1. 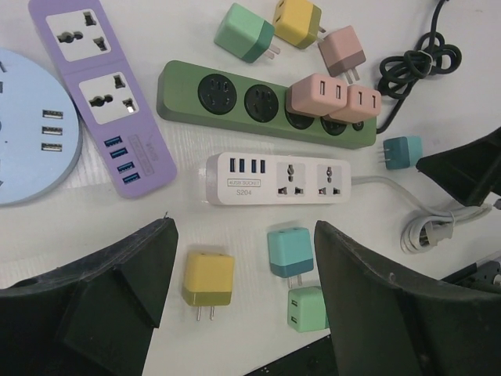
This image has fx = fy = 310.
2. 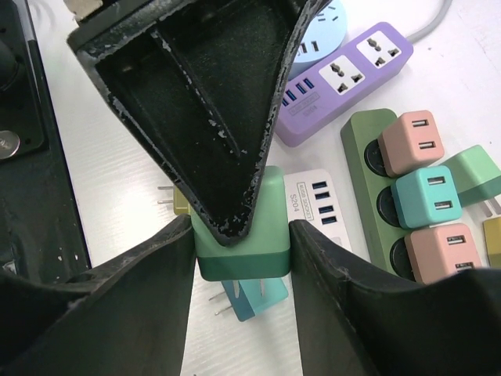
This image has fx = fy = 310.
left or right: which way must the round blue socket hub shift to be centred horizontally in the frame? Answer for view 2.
left

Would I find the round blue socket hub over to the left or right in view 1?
left

